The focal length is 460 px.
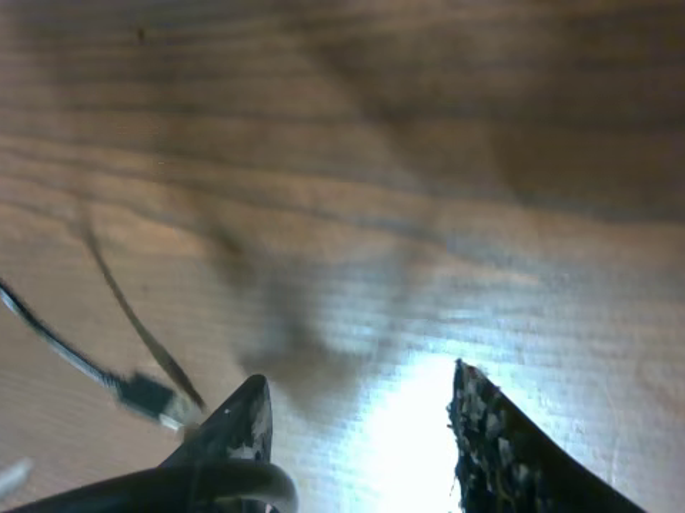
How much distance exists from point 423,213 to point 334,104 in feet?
0.162

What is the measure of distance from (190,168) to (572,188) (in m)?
0.144

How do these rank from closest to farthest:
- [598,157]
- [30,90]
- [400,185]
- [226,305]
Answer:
[598,157], [400,185], [226,305], [30,90]

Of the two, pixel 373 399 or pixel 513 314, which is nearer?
pixel 513 314

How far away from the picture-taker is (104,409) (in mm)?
236

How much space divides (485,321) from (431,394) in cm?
3.4

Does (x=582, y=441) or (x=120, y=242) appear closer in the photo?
(x=582, y=441)

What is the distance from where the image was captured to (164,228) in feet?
0.662

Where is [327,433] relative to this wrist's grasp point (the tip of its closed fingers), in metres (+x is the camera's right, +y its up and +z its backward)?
(-0.007, -0.036, -0.090)

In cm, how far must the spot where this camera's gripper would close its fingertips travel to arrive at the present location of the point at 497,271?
7.9

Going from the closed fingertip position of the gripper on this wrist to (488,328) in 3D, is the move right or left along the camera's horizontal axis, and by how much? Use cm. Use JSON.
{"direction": "right", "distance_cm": 4.7}

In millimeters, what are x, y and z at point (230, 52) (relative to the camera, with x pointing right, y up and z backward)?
(-43, 78, -176)

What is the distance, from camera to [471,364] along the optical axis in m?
0.157

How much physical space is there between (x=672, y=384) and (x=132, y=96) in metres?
0.225

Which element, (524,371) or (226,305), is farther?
(226,305)

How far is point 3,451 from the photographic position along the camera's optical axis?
277mm

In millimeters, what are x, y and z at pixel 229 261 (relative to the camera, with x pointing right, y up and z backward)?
(-46, -2, -191)

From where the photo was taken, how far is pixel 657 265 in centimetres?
13.1

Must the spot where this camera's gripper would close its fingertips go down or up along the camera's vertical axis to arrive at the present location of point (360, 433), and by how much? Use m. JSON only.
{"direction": "down", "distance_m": 0.034}

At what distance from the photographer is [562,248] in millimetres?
141

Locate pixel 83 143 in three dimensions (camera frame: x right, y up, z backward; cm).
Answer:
(-11.9, 5.2, -21.4)

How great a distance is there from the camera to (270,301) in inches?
7.32

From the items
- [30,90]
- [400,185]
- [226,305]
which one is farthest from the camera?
[30,90]

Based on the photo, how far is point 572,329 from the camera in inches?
5.62

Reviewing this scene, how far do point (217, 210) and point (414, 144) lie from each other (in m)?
0.085

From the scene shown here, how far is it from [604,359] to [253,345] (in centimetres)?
12.9

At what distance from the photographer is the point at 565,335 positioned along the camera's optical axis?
0.144 metres
